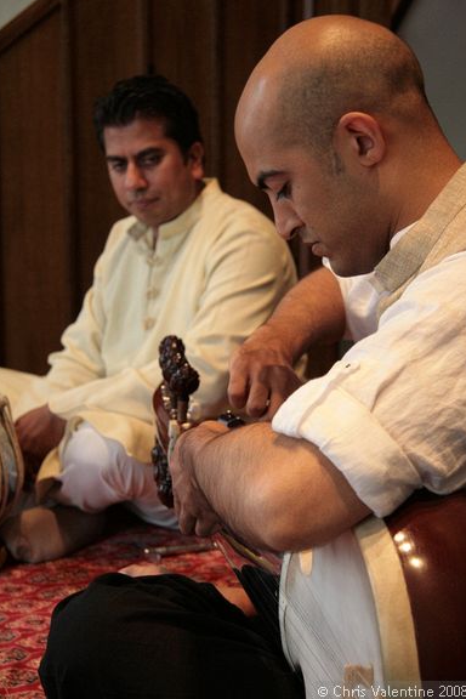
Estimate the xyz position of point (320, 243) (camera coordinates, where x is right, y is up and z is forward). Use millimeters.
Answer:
(140, 169, 1492)

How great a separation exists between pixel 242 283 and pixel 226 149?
1.33 metres

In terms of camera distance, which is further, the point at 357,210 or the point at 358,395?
the point at 357,210

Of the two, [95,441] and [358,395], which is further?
[95,441]

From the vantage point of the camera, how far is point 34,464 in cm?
320

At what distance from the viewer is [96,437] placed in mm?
3006

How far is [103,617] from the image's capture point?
150cm

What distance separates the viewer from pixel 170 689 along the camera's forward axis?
1.40 m

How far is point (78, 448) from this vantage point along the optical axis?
3032mm

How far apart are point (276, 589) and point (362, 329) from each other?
1014mm

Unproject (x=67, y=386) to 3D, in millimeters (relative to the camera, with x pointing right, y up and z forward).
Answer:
(-619, -138, 3511)

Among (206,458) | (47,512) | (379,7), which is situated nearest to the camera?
(206,458)

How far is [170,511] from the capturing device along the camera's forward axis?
10.4 ft

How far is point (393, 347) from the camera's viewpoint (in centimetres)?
111

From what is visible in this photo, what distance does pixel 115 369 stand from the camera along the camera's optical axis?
137 inches

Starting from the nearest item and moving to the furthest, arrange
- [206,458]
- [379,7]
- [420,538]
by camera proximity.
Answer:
1. [420,538]
2. [206,458]
3. [379,7]

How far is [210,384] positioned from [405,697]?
2.01 metres

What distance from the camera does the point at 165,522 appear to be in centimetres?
320

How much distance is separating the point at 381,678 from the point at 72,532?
6.85ft

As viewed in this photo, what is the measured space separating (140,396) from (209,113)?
1717 millimetres

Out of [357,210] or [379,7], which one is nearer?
[357,210]

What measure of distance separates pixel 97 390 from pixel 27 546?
0.56 meters

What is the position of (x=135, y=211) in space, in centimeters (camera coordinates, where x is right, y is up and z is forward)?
(-35, 49, 335)
